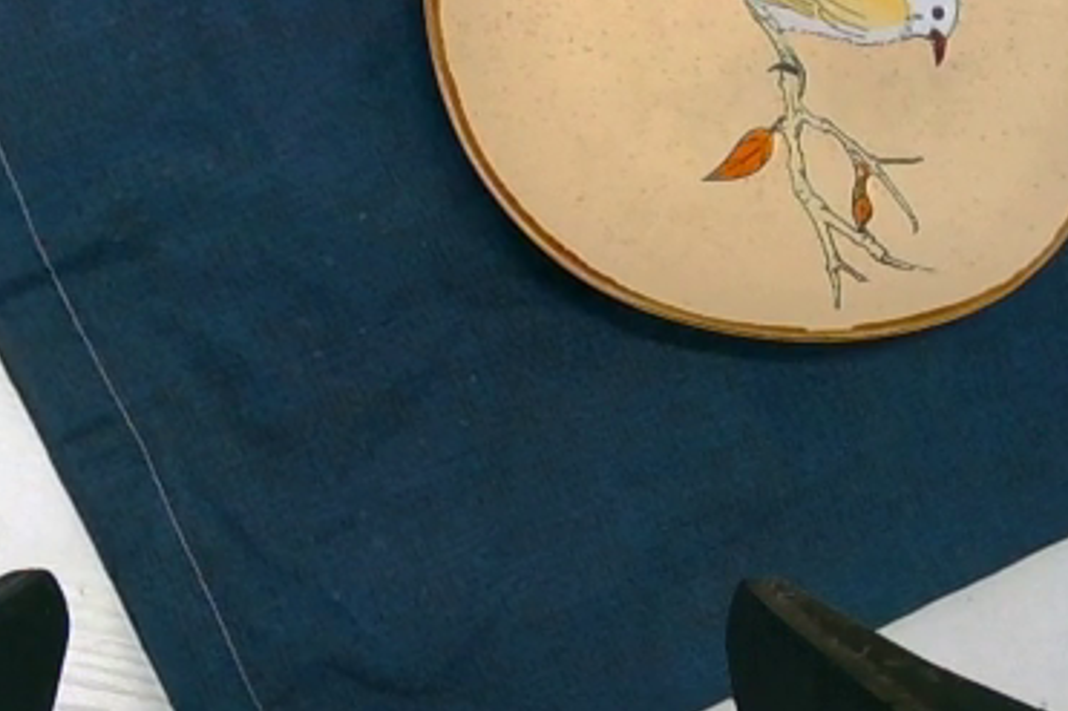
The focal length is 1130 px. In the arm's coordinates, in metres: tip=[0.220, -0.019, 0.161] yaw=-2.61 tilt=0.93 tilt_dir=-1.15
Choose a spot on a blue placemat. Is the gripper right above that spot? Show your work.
Blue placemat: at (427, 508)
Going straight down, the gripper lands at: (339, 557)
Gap right in the image: about 0.023 m
Gap up in the image: about 0.013 m
Image right, in the arm's axes = (cos(yaw), sin(yaw)) = (cos(-2.61), sin(-2.61)) = (-0.862, -0.507)
Image up, in the arm's axes = (-sin(yaw), cos(yaw)) = (0.507, -0.862)
Move = gap right * image right + gap up * image up = 0.023 * (-0.862, -0.507) + 0.013 * (0.507, -0.862) = (-0.013, -0.023) m
Target = tip + move = (0.220, -0.019) + (-0.013, -0.023) = (0.207, -0.042) m
Distance to move = sqrt((-0.013)^2 + (-0.023)^2) = 0.026 m
Lined up (within 0.02 m)? 0.026 >= 0.02, so no
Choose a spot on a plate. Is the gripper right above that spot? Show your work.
Plate: at (790, 35)
Going straight down, the gripper lands at: (339, 557)
Gap right in the image: about 0.120 m
Gap up in the image: about 0.141 m
Image right, in the arm's axes = (cos(yaw), sin(yaw)) = (cos(-2.61), sin(-2.61)) = (-0.862, -0.507)
Image up, in the arm's axes = (-sin(yaw), cos(yaw)) = (0.507, -0.862)
Move = gap right * image right + gap up * image up = 0.120 * (-0.862, -0.507) + 0.141 * (0.507, -0.862) = (-0.032, -0.182) m
Target = tip + move = (0.220, -0.019) + (-0.032, -0.182) = (0.188, -0.201) m
Distance to move = sqrt((-0.032)^2 + (-0.182)^2) = 0.185 m
Lined up (within 0.02 m)? 0.185 >= 0.02, so no
